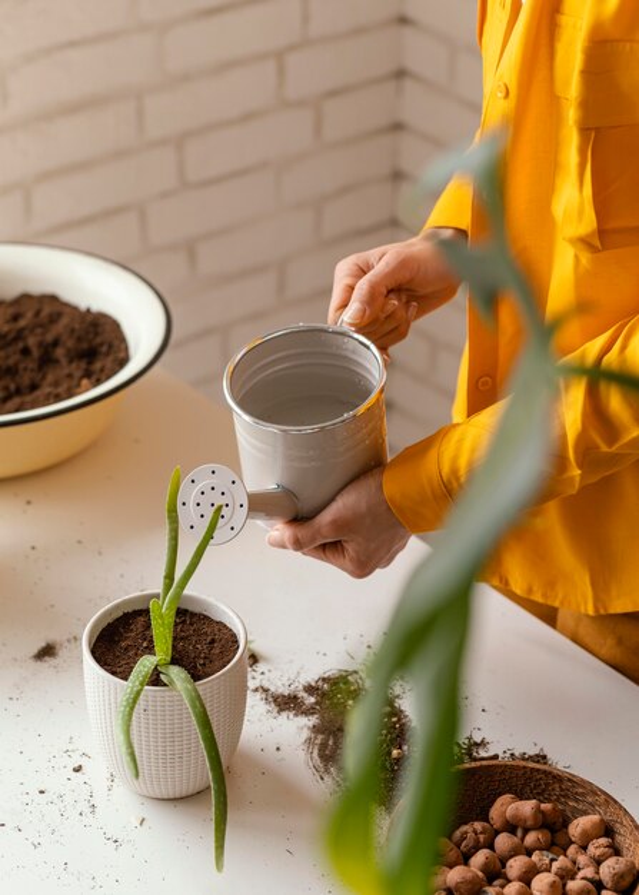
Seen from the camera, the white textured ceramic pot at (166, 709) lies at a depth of 148 centimeters.
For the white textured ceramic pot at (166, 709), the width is 12 centimeters.
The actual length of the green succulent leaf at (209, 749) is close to 15 centimeters.
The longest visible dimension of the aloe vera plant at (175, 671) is 29 centimeters.
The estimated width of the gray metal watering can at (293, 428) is 13 centimeters.
